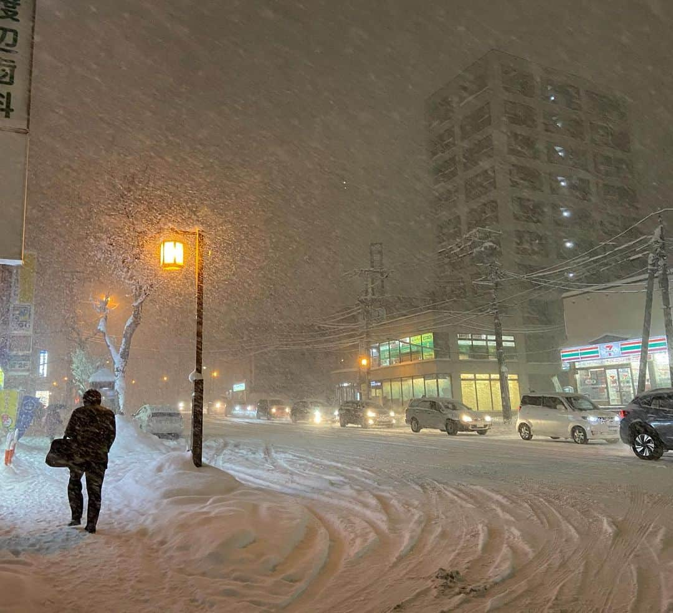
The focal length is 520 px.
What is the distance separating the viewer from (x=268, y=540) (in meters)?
5.52

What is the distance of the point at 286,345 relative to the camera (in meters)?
66.1

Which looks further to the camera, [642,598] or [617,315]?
[617,315]

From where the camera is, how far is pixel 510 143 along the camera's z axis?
6241 cm

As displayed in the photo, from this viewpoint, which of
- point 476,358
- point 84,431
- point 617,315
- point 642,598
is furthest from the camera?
point 476,358

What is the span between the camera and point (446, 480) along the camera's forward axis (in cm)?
1008

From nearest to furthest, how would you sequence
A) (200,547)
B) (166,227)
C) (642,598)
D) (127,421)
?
(642,598), (200,547), (166,227), (127,421)

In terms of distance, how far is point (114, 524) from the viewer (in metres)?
6.68

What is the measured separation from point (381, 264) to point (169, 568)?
32.6m

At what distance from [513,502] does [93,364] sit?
106 ft

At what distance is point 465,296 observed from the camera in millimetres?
59594

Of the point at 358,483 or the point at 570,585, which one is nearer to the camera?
the point at 570,585

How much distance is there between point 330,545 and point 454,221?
6472 centimetres

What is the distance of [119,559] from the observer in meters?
5.32

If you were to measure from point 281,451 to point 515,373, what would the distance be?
108 ft

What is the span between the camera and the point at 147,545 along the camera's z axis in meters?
5.78

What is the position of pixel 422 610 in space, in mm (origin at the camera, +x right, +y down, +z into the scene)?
(675, 2375, 4059)

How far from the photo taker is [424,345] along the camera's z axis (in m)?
41.0

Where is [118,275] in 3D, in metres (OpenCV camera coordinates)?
(-8.59, -1.20, 20.41)

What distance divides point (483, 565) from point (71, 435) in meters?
5.09

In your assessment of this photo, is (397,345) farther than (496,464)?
Yes

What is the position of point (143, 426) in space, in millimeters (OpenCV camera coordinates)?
(-8326, 5192, 22391)

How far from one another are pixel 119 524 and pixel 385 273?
98.9 feet
